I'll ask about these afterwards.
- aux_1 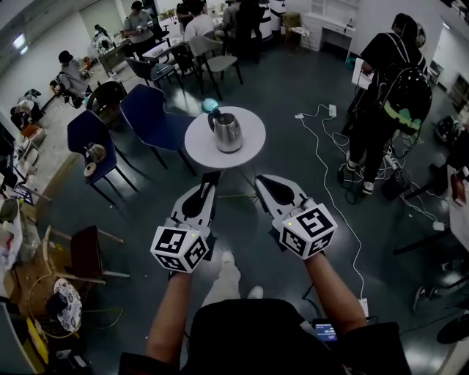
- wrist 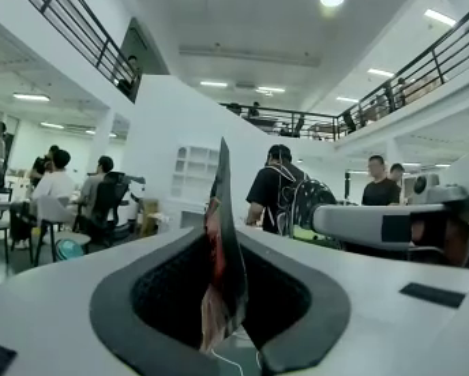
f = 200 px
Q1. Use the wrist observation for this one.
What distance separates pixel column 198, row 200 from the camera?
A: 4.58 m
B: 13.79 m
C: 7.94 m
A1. A

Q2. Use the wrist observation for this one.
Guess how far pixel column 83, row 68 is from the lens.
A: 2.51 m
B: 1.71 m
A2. A

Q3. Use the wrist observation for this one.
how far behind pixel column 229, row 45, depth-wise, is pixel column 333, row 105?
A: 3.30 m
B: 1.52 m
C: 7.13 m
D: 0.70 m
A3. A

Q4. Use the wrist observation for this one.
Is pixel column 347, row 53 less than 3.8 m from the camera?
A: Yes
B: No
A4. B

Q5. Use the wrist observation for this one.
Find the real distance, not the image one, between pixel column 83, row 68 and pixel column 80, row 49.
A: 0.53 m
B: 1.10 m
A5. A

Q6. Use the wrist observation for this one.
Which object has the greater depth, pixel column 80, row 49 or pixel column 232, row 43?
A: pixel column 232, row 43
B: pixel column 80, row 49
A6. A

